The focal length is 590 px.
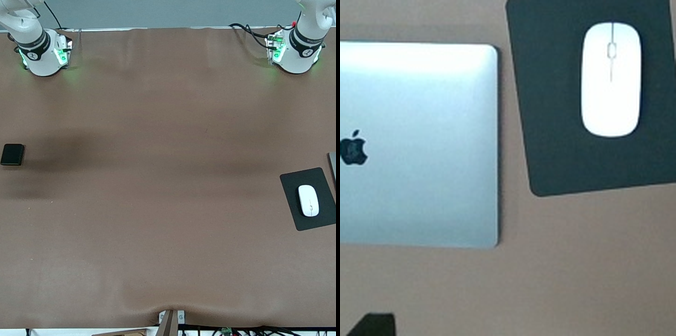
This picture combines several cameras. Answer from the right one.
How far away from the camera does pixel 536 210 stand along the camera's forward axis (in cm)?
63.3

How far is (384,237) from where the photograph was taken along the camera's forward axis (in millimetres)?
663

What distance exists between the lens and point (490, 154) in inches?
24.42

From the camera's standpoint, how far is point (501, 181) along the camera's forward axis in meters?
0.633

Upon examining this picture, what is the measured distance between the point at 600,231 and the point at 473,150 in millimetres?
157

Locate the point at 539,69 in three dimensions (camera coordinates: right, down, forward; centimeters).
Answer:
(3.3, -10.1, 60.1)

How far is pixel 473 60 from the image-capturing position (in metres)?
0.603

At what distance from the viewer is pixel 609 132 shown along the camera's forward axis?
58.7cm

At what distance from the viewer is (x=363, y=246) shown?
2.216 ft

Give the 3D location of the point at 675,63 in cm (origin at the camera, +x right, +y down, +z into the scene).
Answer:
(16.8, -10.5, 57.4)

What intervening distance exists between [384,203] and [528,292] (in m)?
0.178

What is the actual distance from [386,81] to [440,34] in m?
0.072

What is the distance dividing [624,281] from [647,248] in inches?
1.75

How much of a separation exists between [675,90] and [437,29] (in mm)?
250

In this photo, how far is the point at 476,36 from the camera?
1.991 ft

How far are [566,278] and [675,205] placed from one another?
0.460 ft

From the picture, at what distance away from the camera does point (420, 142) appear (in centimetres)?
63.1

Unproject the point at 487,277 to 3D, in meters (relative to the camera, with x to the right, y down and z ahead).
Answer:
(-0.019, 0.116, 0.657)
